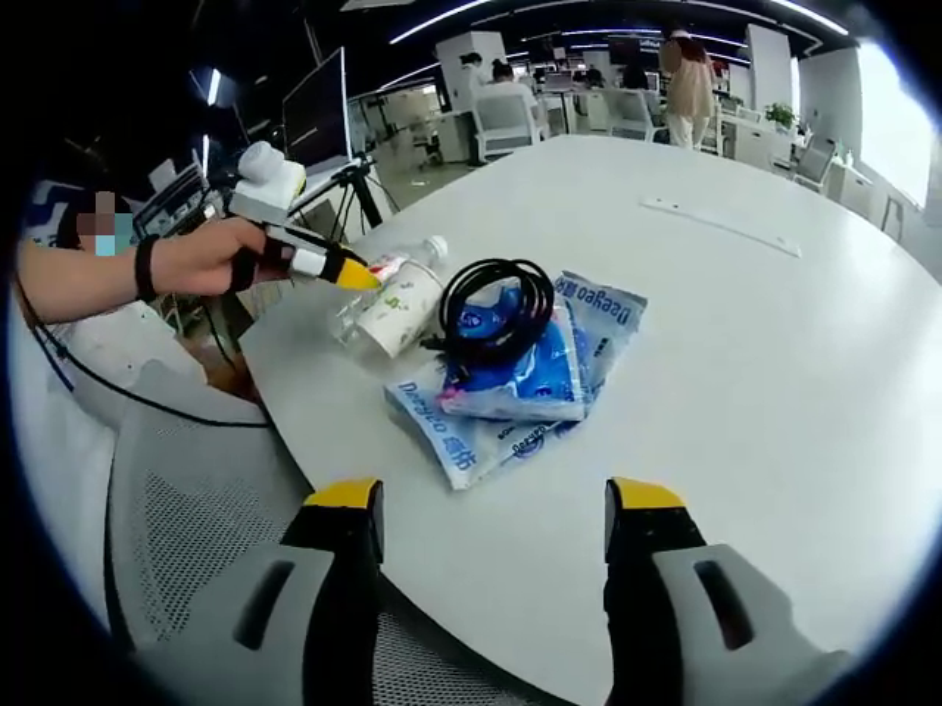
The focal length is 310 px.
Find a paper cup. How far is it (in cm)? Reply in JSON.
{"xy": [393, 319], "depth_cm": 26.7}
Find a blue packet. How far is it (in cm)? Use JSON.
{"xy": [473, 447], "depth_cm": 20.6}
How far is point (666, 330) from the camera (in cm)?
24.9
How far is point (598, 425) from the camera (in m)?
0.205
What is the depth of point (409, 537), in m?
0.174
